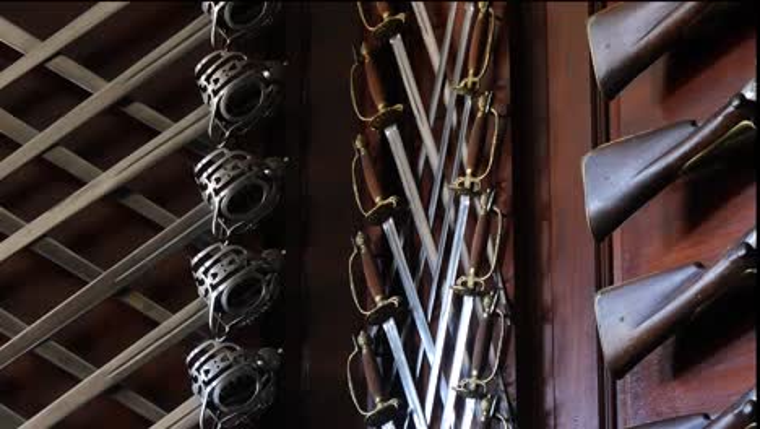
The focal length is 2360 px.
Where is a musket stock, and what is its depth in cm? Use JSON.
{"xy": [652, 163], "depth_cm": 403.6}
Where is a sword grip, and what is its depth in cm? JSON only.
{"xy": [371, 368], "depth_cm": 429.9}
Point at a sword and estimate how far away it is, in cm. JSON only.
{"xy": [390, 236], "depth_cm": 440.1}
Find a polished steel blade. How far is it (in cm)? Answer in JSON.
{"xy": [447, 304], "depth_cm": 429.9}
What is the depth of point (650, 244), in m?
4.237
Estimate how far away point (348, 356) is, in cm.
439.0
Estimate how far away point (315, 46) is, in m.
4.613
